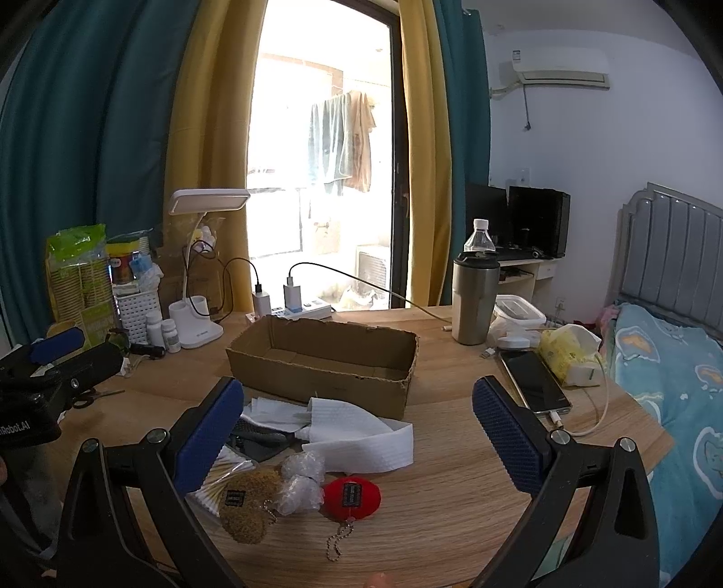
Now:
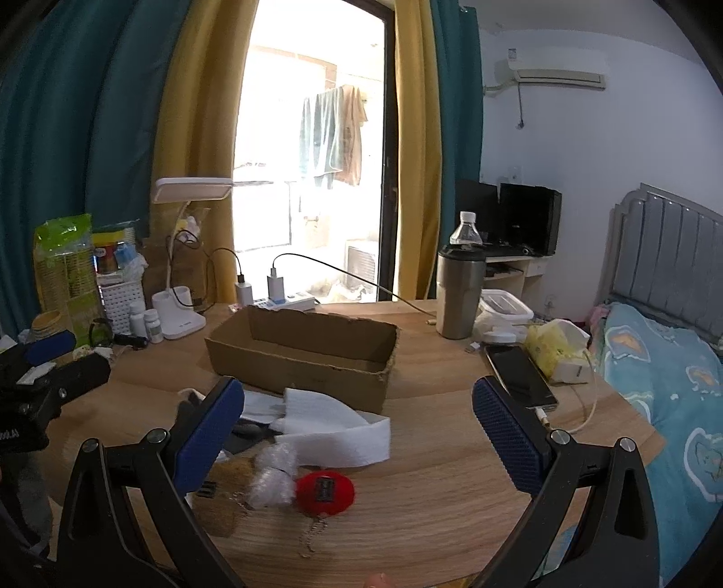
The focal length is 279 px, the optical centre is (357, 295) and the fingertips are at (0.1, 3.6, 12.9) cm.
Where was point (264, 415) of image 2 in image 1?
[287, 423]
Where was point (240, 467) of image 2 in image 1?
[268, 475]
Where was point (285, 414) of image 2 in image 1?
[310, 423]
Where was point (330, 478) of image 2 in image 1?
[356, 483]
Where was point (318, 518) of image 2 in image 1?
[346, 522]
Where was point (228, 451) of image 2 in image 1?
[254, 460]
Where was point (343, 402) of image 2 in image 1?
[366, 410]
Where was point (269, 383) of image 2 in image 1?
[291, 392]
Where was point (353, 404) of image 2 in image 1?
[375, 411]
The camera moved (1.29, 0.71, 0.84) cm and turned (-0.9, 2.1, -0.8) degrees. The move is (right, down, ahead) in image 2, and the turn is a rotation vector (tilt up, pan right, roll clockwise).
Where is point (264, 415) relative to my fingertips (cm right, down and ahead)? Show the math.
In image 1: (287, 423)
Lens distortion: too large to triangulate
Depth ≈ 29.4 cm
Right of the camera ≈ -10.9 cm
Down from the camera ≈ 14.1 cm
From the fingertips = (right, down, depth) − fingertips = (-10.9, 14.1, 29.4) − (0.1, 3.6, 12.9) = (-11.0, 10.5, 16.5) cm
Between the fingers? no
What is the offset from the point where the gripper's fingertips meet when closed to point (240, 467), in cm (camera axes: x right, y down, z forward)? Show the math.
In image 1: (268, 475)
Lens distortion: too large to triangulate
Depth ≈ 19.2 cm
Right of the camera ≈ -10.1 cm
Down from the camera ≈ 14.8 cm
From the fingertips = (right, down, depth) − fingertips = (-10.1, 14.8, 19.2) − (0.1, 3.6, 12.9) = (-10.2, 11.2, 6.3) cm
Between the fingers? no
